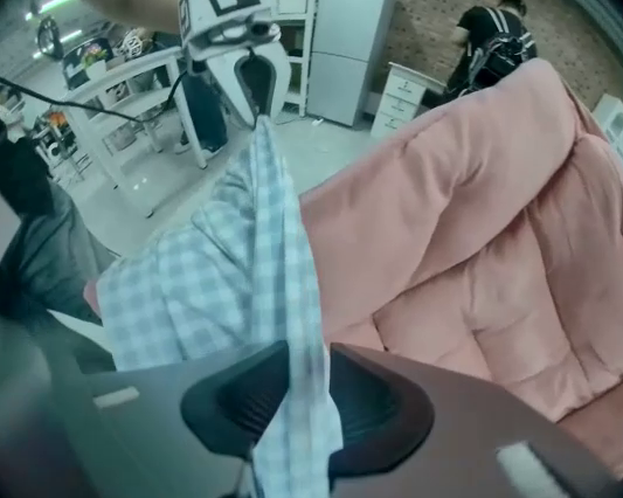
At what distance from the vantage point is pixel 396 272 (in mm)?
184

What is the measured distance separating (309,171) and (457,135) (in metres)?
1.146

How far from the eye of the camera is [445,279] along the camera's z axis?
0.220m

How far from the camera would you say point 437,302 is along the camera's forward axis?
0.224 metres

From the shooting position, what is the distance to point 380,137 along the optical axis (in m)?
1.519

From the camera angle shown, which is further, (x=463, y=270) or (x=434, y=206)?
(x=463, y=270)

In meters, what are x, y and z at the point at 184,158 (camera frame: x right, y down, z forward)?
(-1.008, -0.726, 1.135)

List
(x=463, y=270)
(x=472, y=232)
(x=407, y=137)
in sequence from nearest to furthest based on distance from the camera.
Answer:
(x=407, y=137) < (x=472, y=232) < (x=463, y=270)

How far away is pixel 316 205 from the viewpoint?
0.499 ft

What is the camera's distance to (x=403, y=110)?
121.1cm

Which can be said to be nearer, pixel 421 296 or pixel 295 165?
pixel 421 296

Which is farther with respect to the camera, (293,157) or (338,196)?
(293,157)

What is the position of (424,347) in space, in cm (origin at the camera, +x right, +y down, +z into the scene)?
(18.3, 15.8, 22.9)

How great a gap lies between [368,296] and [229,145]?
61.67 inches

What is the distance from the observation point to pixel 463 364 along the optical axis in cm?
19.7

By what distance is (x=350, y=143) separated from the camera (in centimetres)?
143.2

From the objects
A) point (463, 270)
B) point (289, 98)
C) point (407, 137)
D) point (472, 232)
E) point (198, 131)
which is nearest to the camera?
point (407, 137)

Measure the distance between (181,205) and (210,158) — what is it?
0.477 m

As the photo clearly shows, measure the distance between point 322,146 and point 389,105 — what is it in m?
0.749

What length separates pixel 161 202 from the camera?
909 millimetres

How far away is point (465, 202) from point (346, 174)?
0.448ft

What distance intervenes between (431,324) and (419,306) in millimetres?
36

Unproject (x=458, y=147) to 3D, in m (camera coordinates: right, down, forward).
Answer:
(0.143, -0.100, 0.128)
